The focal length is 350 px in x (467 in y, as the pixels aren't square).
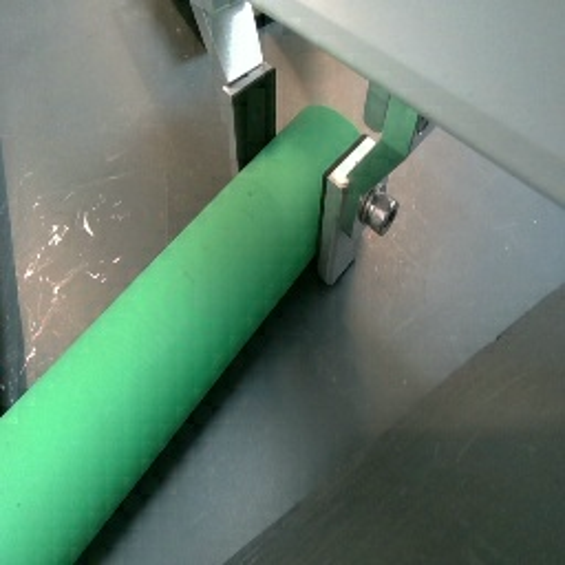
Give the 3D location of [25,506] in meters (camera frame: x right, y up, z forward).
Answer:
(-0.070, -0.047, 0.095)

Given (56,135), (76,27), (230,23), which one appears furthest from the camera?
(76,27)

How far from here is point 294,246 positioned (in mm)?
134

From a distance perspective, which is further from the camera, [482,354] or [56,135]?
[56,135]

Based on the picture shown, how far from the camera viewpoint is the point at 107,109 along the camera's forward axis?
0.21 m

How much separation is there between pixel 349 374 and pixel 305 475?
31 mm

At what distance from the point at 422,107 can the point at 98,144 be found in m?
0.18

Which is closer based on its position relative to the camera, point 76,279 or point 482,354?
point 482,354

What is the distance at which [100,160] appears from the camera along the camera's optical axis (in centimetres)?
18.8

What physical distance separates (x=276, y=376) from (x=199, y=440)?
32 millimetres

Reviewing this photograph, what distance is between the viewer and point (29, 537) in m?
0.10

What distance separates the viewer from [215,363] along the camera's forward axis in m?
0.12

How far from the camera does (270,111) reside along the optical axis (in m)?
0.15

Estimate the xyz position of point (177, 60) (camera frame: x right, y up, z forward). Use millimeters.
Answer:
(-65, 110, 226)

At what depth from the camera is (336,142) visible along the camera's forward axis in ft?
0.48

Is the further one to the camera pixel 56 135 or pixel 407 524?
pixel 56 135

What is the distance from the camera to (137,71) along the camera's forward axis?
22.4cm

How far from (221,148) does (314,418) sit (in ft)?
0.39

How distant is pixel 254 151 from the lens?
16.1 cm

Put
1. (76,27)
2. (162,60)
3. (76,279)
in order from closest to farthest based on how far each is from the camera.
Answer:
1. (76,279)
2. (162,60)
3. (76,27)

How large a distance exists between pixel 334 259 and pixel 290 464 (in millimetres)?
59

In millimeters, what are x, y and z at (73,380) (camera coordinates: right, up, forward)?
(-63, -23, 106)

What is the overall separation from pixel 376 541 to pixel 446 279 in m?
0.09
